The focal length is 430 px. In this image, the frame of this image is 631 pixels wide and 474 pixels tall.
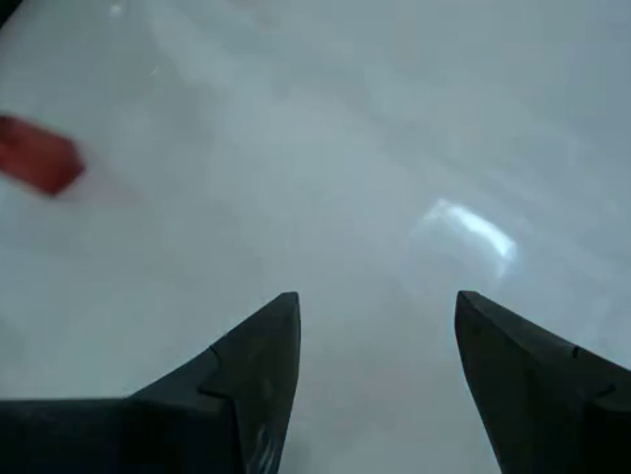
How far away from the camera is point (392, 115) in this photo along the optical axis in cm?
34.1

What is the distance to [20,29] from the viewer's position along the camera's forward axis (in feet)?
1.967

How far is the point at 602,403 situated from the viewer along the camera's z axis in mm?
54

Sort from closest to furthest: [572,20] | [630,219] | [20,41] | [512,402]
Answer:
[512,402]
[630,219]
[572,20]
[20,41]

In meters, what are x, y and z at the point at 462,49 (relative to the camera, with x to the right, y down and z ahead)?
(0.117, -0.149, 0.331)

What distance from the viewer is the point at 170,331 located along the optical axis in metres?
0.373

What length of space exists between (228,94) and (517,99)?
26.2 centimetres

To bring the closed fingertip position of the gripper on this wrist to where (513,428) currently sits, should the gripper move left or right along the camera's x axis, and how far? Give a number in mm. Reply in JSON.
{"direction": "right", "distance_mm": 19}

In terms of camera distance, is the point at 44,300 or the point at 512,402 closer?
the point at 512,402

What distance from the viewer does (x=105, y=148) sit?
1.536ft

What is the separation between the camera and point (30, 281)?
46.3cm

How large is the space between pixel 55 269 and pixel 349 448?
1.153 feet

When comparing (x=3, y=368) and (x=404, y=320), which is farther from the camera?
(x=3, y=368)

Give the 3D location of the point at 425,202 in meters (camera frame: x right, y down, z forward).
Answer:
(0.081, -0.026, 0.311)

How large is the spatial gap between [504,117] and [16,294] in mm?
506

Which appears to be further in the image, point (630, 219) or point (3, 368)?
point (3, 368)

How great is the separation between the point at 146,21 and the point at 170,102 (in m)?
0.127

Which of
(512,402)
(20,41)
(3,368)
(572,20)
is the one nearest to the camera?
(512,402)

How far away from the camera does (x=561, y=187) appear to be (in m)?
0.274

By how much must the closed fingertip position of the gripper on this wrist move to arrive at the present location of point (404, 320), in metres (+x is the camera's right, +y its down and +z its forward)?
(0.045, 0.039, 0.186)

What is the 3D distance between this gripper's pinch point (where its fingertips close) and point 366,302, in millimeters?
204

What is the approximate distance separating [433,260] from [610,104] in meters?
0.159

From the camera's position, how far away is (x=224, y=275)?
0.365m

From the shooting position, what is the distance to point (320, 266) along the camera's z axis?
13.05 inches

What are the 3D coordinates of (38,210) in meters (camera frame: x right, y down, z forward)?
(-0.307, -0.030, 0.489)

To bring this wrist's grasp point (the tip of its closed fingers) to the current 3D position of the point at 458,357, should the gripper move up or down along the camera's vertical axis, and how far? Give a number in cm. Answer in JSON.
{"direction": "down", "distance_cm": 6.0}

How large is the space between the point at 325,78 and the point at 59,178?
0.299 metres
